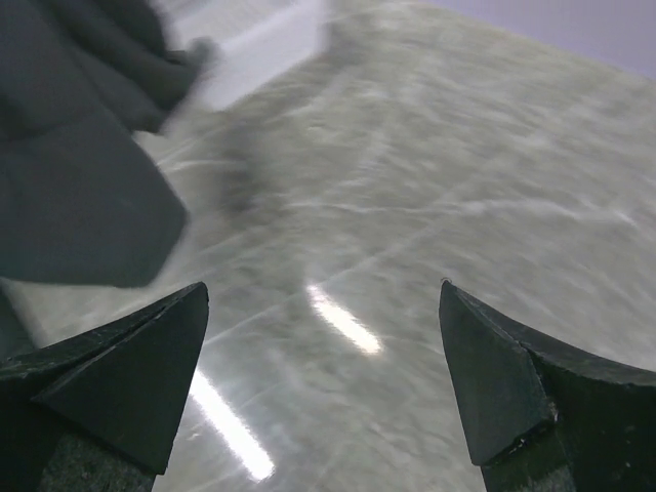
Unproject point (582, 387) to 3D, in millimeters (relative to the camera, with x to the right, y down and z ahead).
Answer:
(38, 22, 62)

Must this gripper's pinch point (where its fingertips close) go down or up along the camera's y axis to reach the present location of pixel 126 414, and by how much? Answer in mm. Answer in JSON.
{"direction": "down", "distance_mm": 21}

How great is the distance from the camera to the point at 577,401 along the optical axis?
63 millimetres

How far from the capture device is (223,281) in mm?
448

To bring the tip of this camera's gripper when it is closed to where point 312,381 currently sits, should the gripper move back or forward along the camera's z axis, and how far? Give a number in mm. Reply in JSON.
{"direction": "forward", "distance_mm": 229}

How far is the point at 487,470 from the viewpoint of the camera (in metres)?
0.10

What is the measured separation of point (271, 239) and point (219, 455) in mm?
223

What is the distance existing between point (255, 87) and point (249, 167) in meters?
0.15

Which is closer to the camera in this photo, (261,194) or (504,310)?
(504,310)

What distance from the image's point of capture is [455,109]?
1.664 ft

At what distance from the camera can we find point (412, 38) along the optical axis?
0.59 metres

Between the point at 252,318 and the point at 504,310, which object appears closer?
the point at 504,310

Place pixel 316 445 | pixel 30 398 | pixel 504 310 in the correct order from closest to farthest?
pixel 30 398 → pixel 316 445 → pixel 504 310

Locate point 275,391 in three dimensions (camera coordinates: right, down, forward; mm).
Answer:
(-57, 139, 380)

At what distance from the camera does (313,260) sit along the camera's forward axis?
440 mm

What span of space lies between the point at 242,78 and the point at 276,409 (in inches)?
16.89

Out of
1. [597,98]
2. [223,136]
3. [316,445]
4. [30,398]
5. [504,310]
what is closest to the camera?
[30,398]

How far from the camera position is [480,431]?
107 mm

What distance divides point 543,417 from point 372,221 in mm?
381

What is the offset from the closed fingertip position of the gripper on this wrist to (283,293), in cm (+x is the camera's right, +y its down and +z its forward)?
(-5.0, 3.4, 27.8)

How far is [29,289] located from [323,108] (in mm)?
439

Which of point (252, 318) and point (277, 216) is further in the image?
point (277, 216)

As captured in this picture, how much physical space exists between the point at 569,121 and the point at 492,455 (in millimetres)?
479

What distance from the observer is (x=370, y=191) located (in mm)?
470

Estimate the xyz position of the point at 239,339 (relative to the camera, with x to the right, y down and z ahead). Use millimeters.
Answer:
(-99, 98, 411)

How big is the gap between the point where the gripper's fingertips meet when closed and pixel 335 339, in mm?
256

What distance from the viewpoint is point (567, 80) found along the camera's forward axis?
19.60 inches
